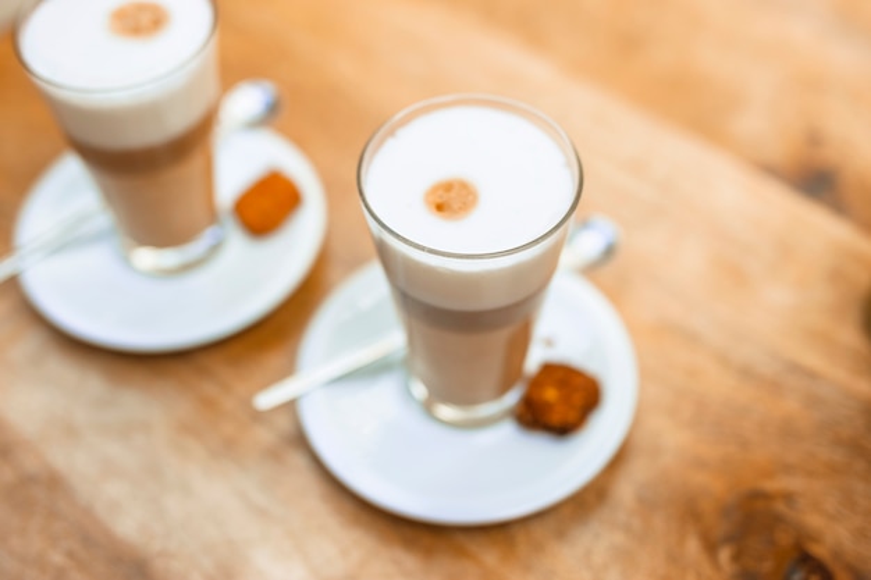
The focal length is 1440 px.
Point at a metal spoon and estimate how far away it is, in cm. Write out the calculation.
Location: (572, 258)
Edge pixels: (255, 408), (617, 230)
Size in the image = sqrt((617 - 255)^2 + (408 - 230)^2) = 403 px
True size: about 17.9 cm
Depth = focal length * true size / size in the image = 1440 * 17.9 / 403 = 64.0 cm
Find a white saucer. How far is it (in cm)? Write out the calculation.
Location: (447, 454)
Edge pixels: (299, 417), (633, 409)
Size in the image = sqrt((633 - 299)^2 + (417 - 409)^2) = 334 px
True size: about 14.1 cm
Depth = focal length * true size / size in the image = 1440 * 14.1 / 334 = 60.8 cm
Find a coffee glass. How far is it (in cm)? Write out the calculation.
Location: (469, 242)
Edge pixels: (466, 426), (472, 95)
Size in the image = sqrt((472 - 466)^2 + (426 - 95)^2) = 331 px
True size: about 12.8 cm
Depth = focal length * true size / size in the image = 1440 * 12.8 / 331 = 55.7 cm
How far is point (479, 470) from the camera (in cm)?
59.6
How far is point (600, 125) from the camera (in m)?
0.714
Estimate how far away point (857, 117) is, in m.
0.729
